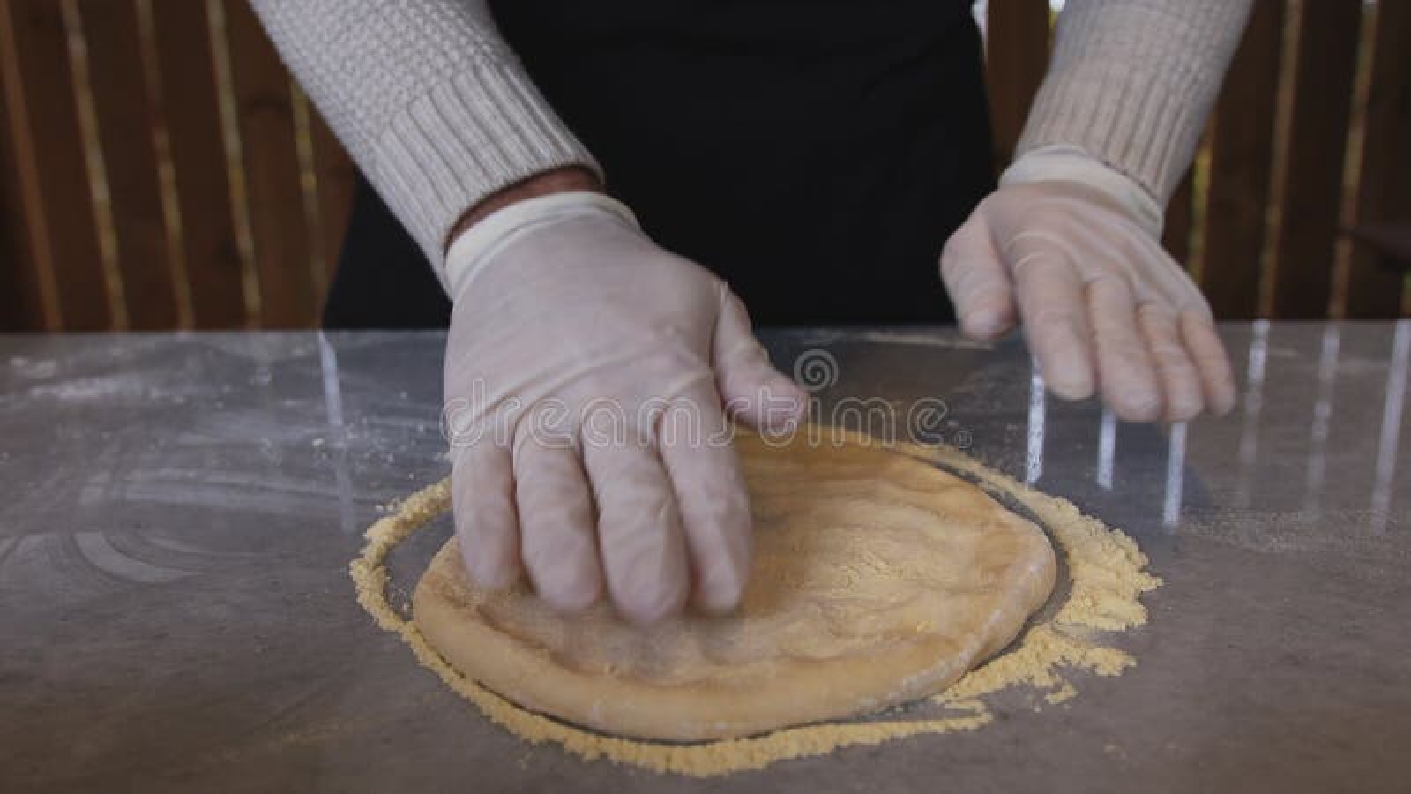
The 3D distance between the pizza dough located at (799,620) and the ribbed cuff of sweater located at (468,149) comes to 0.301 metres.
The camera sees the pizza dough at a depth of 0.649 metres.
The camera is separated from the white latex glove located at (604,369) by 0.701 metres.
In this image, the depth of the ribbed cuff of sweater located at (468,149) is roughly 0.791 metres.
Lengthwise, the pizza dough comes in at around 0.247 metres.
